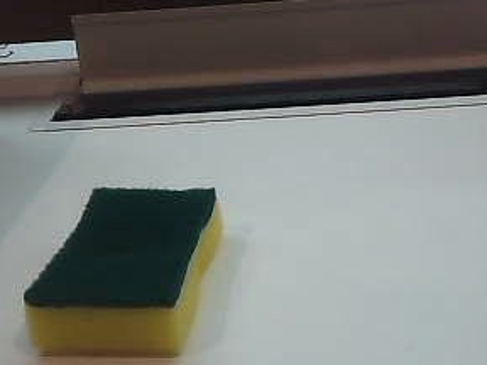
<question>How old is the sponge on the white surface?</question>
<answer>The photo can't show how old the sponge is.</answer>
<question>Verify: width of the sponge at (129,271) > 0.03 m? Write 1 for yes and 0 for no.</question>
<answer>1</answer>
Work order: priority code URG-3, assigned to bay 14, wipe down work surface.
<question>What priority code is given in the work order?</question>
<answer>URG-3</answer>
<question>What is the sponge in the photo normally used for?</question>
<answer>Scrubbing and cleaning dishes or surfaces</answer>
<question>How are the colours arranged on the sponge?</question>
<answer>It has a dark green layer on top of a thicker yellow layer.</answer>
